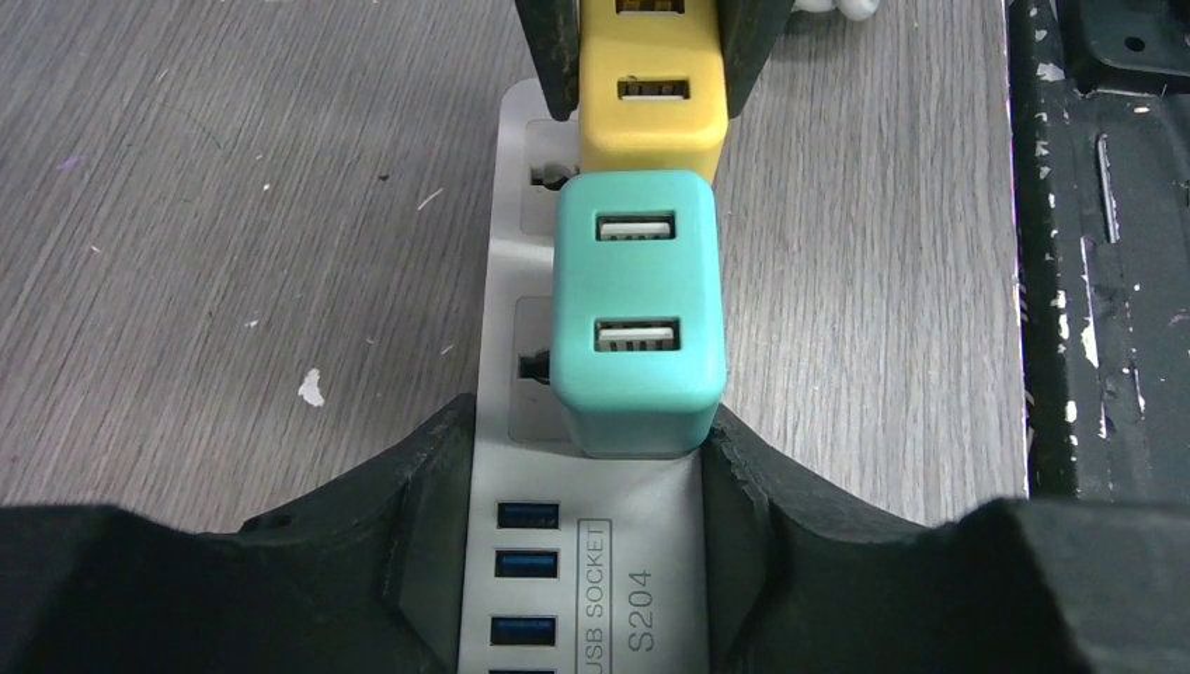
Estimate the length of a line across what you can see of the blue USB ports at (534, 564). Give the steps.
Real size ≈ 1.2 cm
Opposite edges: (496, 564), (556, 564)
Apparent size = 556 - 496 = 60 px
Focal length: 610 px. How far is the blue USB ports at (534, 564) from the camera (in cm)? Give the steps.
Depth = focal length × real size / apparent size = 610 × 1.2 / 60 = 12.2 cm
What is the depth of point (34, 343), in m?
0.167
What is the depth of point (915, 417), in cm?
16.1
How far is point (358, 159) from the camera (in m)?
0.187
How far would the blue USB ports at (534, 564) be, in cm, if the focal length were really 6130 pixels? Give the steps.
Depth = focal length × real size / apparent size = 6130 × 1.2 / 60 = 122.6 cm
